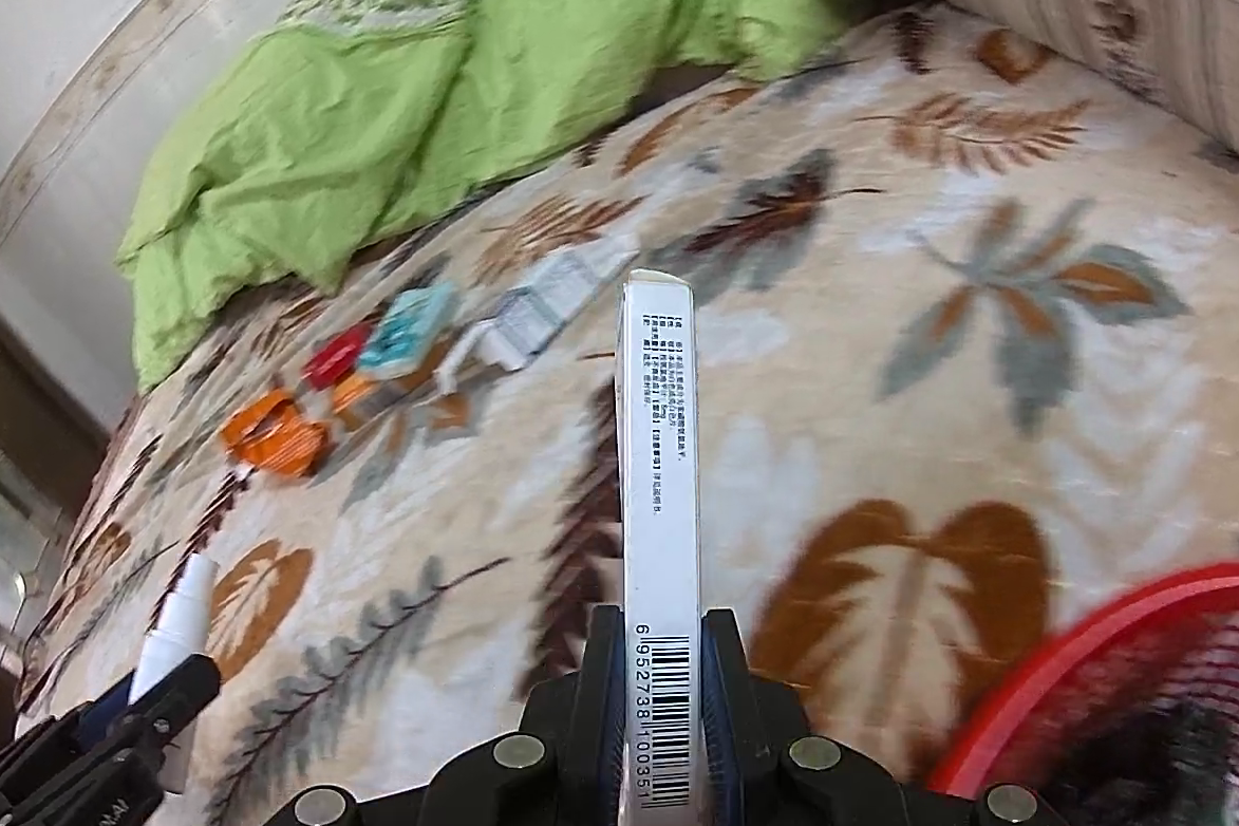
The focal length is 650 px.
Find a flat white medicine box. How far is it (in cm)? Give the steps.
Pixel: (661, 466)
Opposite edges: (622, 566), (699, 566)
Apparent span = 699 − 622 = 77 px
Physical span ≈ 1.3 cm
Depth = focal length × physical span / apparent span = 650 × 1.3 / 77 = 11.0 cm
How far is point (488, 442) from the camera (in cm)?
35.2
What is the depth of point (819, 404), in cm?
26.4
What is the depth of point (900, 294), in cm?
28.8
